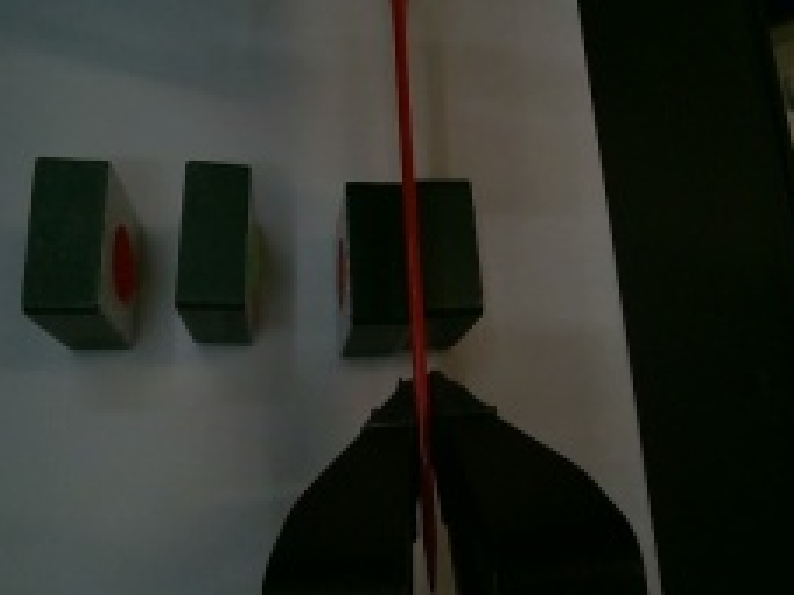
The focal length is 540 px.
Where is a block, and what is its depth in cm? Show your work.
Pixel: (85, 243)
Opposite edges: (29, 250), (137, 259)
Span in the image = sqrt((137 - 29)^2 + (259 - 250)^2) = 108 px
True span: about 3.3 cm
Depth = focal length * true span / span in the image = 540 * 3.3 / 108 = 16.5 cm
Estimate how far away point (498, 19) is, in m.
0.238
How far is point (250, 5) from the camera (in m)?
0.221
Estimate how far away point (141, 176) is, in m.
0.198
